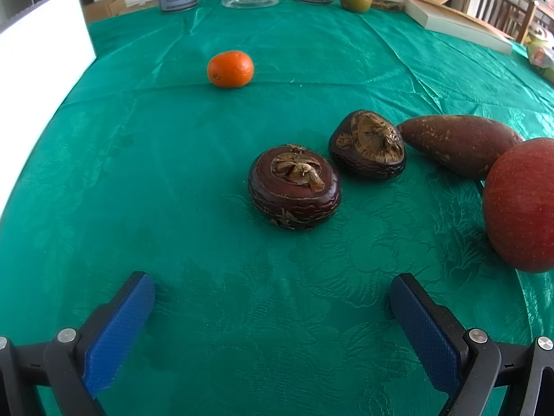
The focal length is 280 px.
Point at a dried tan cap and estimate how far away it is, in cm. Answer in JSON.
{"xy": [294, 187], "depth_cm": 11.8}
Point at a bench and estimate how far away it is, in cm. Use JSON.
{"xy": [274, 349], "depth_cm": 9.7}
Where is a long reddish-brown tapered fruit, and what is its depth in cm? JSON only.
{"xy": [461, 145], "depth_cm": 13.0}
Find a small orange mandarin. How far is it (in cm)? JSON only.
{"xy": [230, 68], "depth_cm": 18.2}
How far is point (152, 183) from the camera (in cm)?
14.5
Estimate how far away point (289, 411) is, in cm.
8.2
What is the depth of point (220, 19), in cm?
30.0
